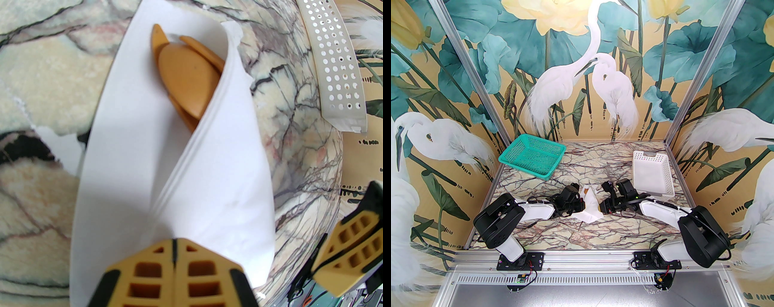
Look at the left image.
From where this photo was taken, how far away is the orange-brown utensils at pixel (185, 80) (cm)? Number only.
8
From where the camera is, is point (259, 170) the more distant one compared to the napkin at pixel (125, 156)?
Yes.
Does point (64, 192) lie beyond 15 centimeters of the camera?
No.
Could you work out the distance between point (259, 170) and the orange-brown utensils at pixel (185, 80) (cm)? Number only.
6
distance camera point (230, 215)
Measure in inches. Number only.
4
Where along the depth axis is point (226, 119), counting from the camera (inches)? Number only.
3
